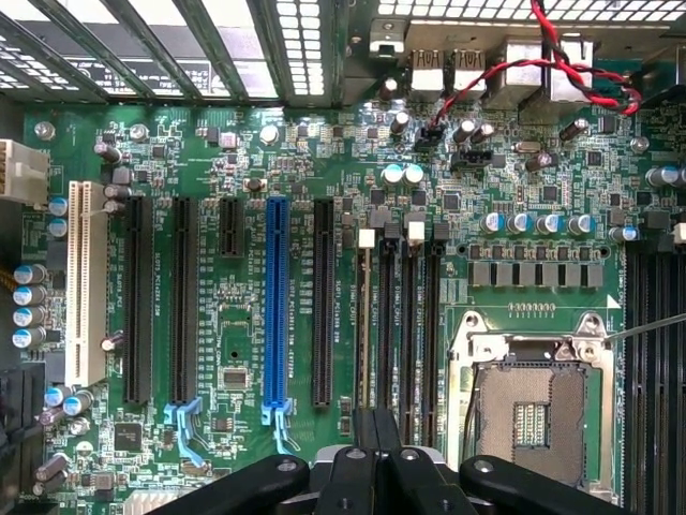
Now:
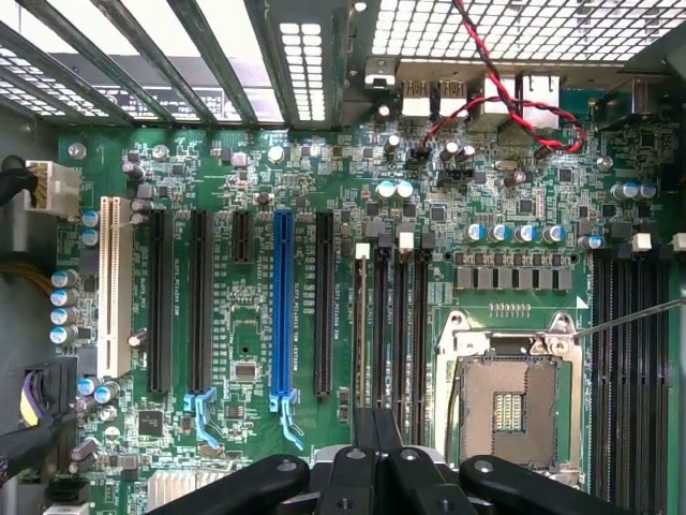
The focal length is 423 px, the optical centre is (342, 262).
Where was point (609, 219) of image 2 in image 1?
[644, 208]
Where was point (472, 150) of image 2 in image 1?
[490, 129]
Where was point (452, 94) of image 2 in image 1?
[469, 66]
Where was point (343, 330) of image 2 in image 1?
[344, 333]
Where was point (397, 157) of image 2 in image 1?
[405, 138]
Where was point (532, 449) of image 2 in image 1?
[557, 466]
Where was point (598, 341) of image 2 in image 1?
[632, 346]
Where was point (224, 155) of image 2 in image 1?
[211, 135]
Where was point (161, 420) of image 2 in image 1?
[139, 433]
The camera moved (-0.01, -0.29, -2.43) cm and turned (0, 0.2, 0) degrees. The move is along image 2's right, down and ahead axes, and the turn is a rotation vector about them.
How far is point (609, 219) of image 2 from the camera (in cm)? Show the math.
Same point in image 1: (644, 208)
Lens distortion: small
Corrected for the turn = (644, 208) rotated by (0, -0.2, 0) degrees = (642, 208)
Parallax in x = 642 − 609 = 33 px
Pixels from centre = 642 − 342 = 300 px
Depth = (focal length × move right − pixels from centre × move ahead) ÷ parallax = (423 × (-0.01) − 300 × (-2.43)) ÷ 33 = (-4.23 − (-729)) ÷ 33 = 724.77 ÷ 33 = 22.0 cm
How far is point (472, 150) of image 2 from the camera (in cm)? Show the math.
Same point in image 1: (490, 129)
Lens distortion: small
Corrected for the turn = (490, 129) rotated by (0, -0.2, 0) degrees = (488, 129)
Parallax in y = 129 − 150 = -21 px
Pixels from centre = 129 − 262 = -133 px
Depth = (focal length × move down − pixels from centre × move ahead) ÷ parallax = (423 × (-0.29) − (-133) × (-2.43)) ÷ (-21) = (-122.67 − 323.19) ÷ (-21) = -445.86 ÷ (-21) = 21.2 cm
